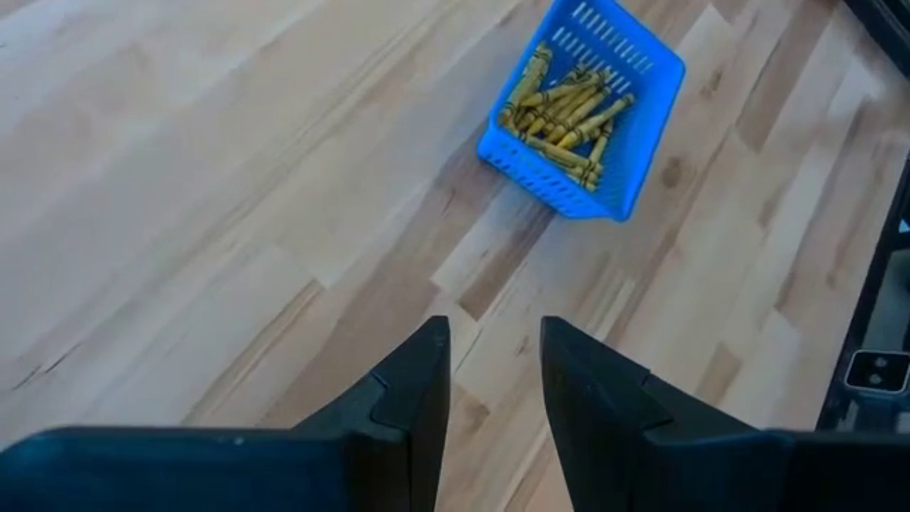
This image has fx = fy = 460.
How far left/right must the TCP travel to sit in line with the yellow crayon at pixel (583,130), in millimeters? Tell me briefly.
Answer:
It comes to 85mm right.
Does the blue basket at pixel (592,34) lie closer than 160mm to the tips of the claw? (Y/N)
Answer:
N
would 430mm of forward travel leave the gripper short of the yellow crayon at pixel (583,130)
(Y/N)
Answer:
N
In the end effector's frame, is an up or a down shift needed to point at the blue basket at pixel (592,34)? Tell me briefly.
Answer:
It's up in the gripper's frame.
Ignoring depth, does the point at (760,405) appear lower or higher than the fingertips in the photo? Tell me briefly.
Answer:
In the photo, the point at (760,405) appears lower than the fingertips.
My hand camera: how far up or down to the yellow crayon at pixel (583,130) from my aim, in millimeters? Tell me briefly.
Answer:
29mm up in the tool frame.
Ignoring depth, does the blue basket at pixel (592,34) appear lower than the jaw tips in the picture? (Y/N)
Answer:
N.
